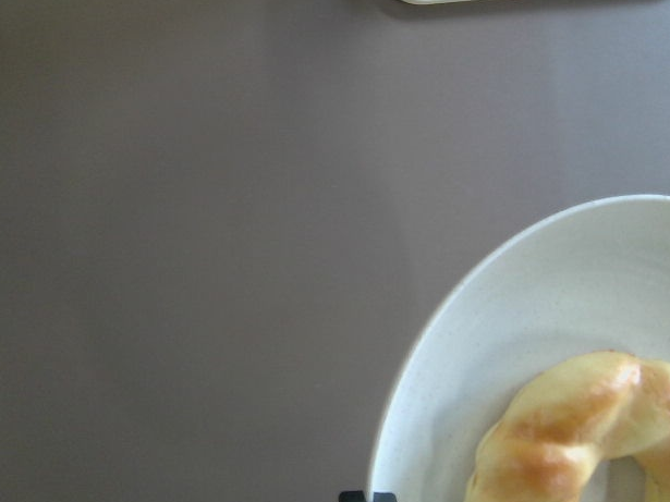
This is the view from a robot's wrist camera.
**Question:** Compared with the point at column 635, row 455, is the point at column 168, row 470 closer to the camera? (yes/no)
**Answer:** no

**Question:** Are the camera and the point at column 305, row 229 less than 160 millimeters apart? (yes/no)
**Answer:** no

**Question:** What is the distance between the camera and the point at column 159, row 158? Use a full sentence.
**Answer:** The point at column 159, row 158 appears at a camera distance of 306 millimeters.

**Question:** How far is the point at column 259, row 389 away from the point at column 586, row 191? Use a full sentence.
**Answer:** Measured point to point, the point at column 259, row 389 and the point at column 586, row 191 are 279 millimeters apart.

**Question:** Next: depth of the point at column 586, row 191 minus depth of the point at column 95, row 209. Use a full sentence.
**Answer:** Along the optical axis, the point at column 586, row 191 lies beyond the point at column 95, row 209 by 87 millimeters.

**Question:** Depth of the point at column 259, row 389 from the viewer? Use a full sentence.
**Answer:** In this image, the depth of the point at column 259, row 389 is roughly 315 millimeters.

